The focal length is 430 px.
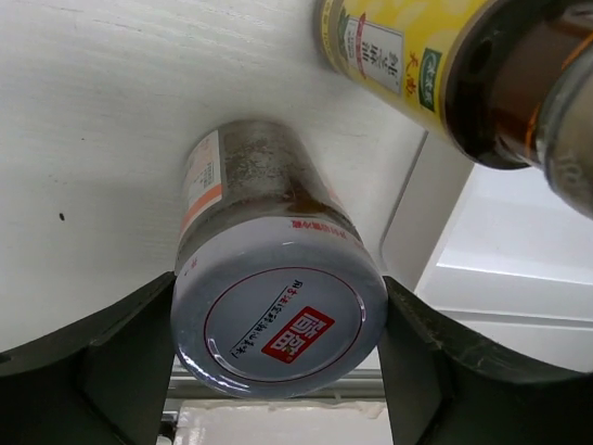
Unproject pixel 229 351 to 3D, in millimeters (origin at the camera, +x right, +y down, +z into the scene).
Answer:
(-18, 35, 114)

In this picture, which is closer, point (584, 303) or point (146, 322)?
point (146, 322)

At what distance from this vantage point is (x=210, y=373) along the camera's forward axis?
0.386 feet

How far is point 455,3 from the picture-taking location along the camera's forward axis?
0.085 m

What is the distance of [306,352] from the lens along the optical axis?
12.0 cm

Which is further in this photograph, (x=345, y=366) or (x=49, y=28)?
(x=49, y=28)

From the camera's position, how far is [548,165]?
2.60 inches

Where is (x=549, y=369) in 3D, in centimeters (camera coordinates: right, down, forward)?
(4.2, 2.4, 6.9)

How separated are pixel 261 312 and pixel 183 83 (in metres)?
0.104

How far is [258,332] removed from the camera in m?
0.113

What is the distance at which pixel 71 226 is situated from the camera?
0.191 meters

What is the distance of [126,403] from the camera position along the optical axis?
0.320 feet

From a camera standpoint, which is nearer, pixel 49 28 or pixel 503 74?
pixel 503 74

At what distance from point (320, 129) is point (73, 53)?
0.331ft

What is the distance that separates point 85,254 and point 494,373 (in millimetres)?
189

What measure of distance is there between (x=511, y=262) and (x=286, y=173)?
17.6 centimetres

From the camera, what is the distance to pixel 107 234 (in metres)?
0.196

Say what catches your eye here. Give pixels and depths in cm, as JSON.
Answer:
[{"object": "red-labelled silver-lidded jar", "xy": [274, 330], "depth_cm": 11.4}, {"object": "yellow dark-capped bottle", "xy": [421, 37], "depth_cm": 9.3}]
